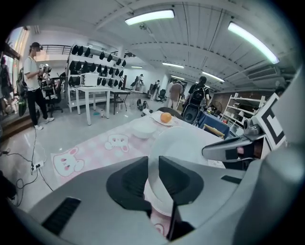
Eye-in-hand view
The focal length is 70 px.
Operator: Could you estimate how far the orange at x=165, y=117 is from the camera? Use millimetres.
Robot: 433 millimetres, roughly.
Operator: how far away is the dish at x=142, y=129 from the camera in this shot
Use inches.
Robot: It's roughly 9.9 inches from the lens.
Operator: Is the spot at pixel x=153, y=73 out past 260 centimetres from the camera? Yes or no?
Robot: Yes
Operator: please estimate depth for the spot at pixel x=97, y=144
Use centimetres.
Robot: It's about 17.6 centimetres away.
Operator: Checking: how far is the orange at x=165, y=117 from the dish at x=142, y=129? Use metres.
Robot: ~0.222 metres
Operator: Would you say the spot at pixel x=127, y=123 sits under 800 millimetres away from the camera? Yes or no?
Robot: Yes
